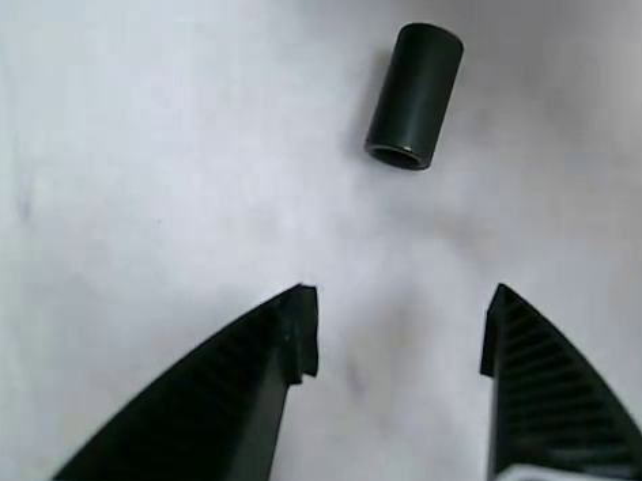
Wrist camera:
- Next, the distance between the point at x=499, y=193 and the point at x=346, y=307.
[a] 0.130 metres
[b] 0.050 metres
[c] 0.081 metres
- [b] 0.050 metres
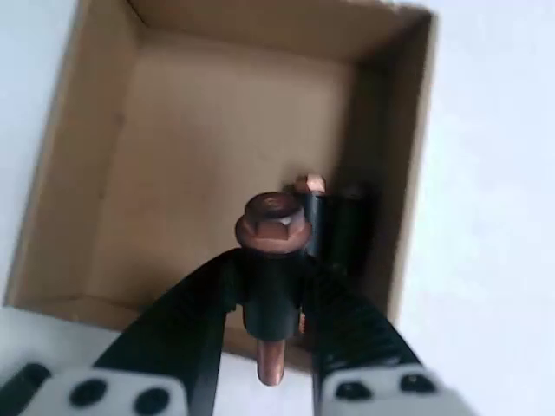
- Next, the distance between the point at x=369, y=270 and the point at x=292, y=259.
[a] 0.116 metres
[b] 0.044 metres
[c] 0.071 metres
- [c] 0.071 metres
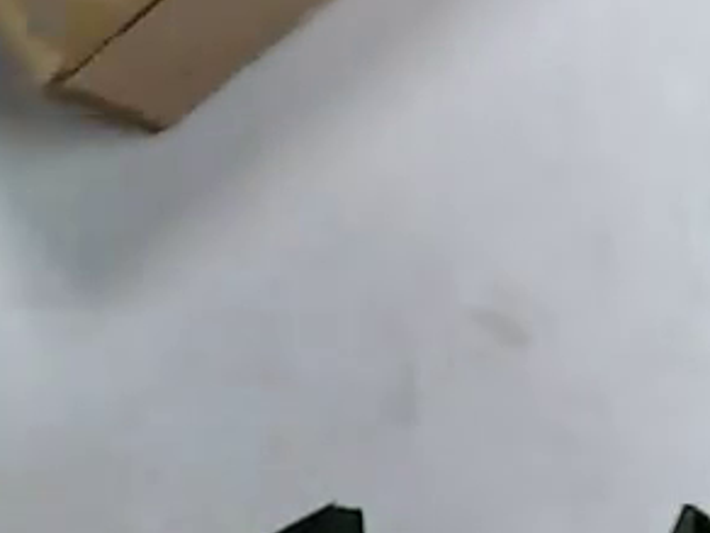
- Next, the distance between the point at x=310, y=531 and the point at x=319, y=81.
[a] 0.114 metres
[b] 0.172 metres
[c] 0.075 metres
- [a] 0.114 metres
